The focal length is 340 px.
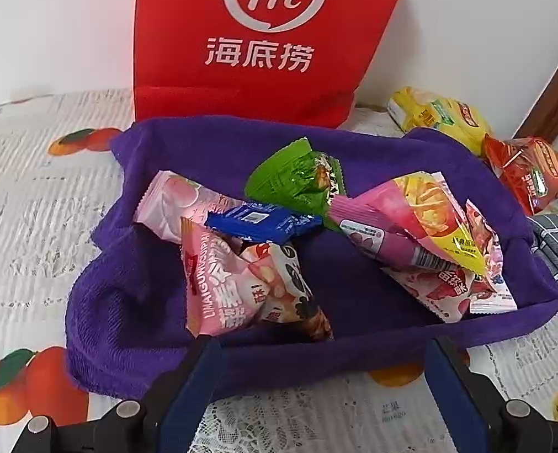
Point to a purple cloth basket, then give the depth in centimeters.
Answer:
(384,355), 16.8 centimeters

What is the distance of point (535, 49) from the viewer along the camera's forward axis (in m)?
0.415

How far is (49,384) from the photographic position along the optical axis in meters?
0.142

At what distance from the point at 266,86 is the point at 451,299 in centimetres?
24.6

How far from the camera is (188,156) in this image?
0.886ft

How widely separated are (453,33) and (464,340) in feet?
1.436

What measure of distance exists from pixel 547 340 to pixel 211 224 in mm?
298

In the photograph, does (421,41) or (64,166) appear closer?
(64,166)

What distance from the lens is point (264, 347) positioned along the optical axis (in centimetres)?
15.2

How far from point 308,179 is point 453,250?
10.7 cm

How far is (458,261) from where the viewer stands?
18.9 cm

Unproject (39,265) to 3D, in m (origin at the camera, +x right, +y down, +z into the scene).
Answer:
(-0.168, 0.022, 0.192)

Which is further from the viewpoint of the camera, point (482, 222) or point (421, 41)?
point (421, 41)

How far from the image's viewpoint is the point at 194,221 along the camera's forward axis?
0.705 feet

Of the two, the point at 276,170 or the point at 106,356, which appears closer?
the point at 106,356

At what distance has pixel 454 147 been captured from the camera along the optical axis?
0.340 meters

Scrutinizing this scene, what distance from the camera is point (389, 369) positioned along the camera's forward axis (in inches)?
7.35

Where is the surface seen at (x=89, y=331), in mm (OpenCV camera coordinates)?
(-90, 46, 135)
